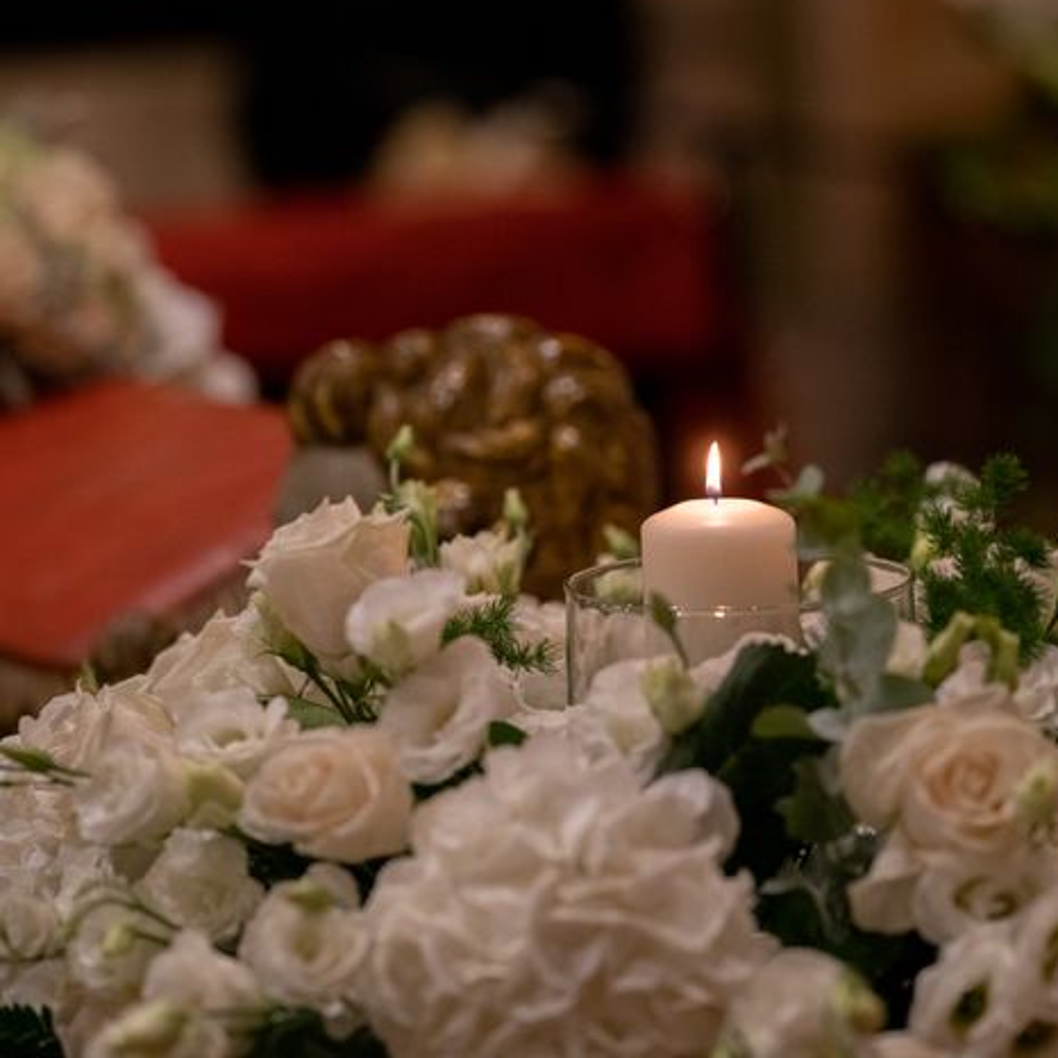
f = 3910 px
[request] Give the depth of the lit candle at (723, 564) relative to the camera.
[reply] 1.65 m
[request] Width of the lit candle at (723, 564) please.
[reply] 0.07 m
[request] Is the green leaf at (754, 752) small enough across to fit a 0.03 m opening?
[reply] no
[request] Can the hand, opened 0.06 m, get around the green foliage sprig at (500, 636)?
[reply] yes
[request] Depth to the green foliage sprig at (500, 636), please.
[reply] 1.70 m
